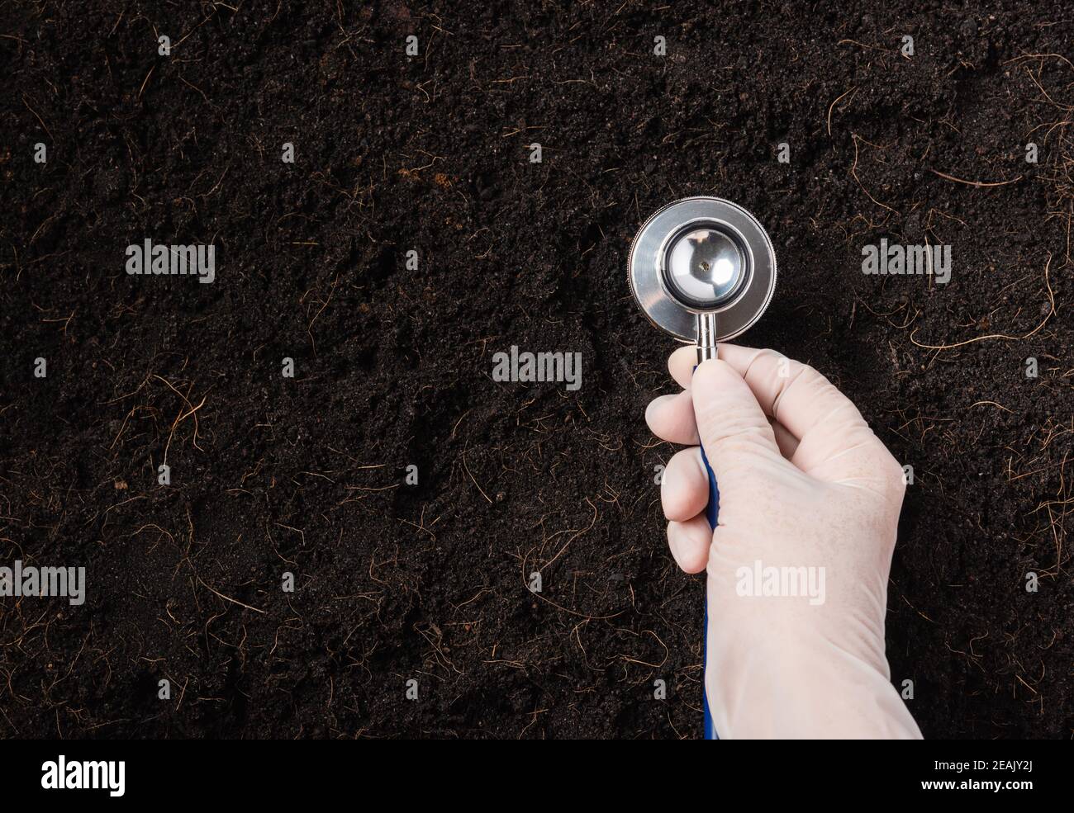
<question>Range to the white latex glove at pixel [784, 525], in inches? Roughly is fine. Number only.</question>
<answer>12</answer>
